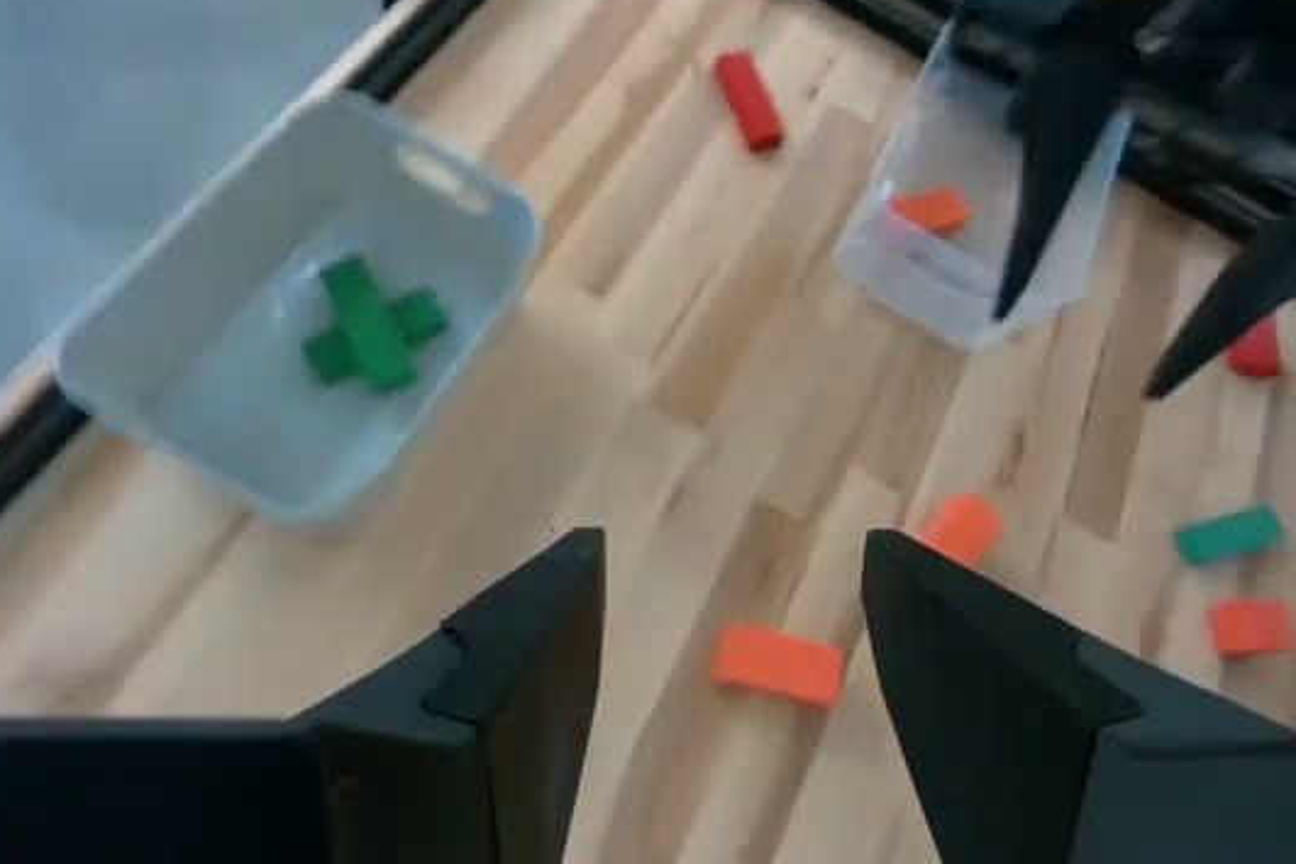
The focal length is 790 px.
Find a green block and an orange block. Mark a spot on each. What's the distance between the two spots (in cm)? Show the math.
Green block: at (1243, 533), depth ≈ 50.7 cm
Orange block: at (777, 665), depth ≈ 39.6 cm
Difference across the image ≈ 32.1 cm
Depth difference = 50.7 - 39.6 = 11.1 cm
Distance = √(difference across the image² + depth difference²) = √(32.1² + 11.1²) = 34.0 cm
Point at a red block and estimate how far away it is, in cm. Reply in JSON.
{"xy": [738, 79], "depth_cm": 55.2}
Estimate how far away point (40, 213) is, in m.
1.243
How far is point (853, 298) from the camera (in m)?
0.522
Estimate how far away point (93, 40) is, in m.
1.367
